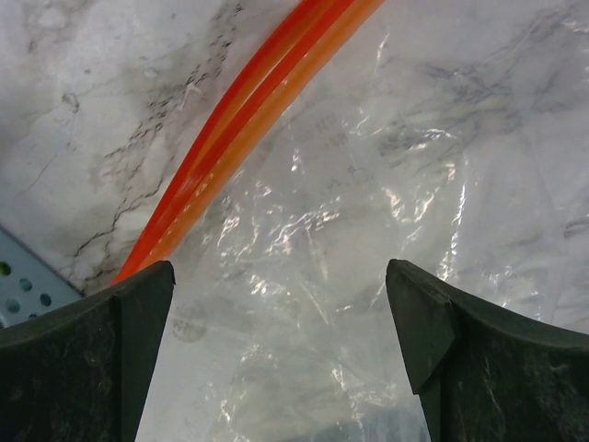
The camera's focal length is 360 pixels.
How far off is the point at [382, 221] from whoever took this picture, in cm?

About 24 centimeters

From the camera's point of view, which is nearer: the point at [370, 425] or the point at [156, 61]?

The point at [156, 61]

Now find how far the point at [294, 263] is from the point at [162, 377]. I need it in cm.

About 18 centimeters

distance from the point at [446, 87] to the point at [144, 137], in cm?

About 16 centimeters

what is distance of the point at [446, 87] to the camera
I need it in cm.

About 19 centimeters

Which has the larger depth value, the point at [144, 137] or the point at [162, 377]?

The point at [162, 377]

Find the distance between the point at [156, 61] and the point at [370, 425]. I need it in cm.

About 41 centimeters

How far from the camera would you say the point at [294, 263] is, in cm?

About 25 centimeters

